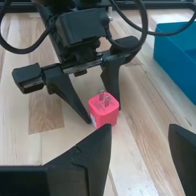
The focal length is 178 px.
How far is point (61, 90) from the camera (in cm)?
23.2
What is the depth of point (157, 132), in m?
0.259
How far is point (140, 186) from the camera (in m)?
0.204
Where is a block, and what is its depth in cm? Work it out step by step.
Pixel: (104, 110)
Edges: (89, 111), (119, 106)
Size in the image = sqrt((119 - 89)^2 + (111 - 106)^2) = 30 px
True size: about 4.0 cm
Distance = focal length * true size / size in the image = 178 * 4.0 / 30 = 23.7 cm
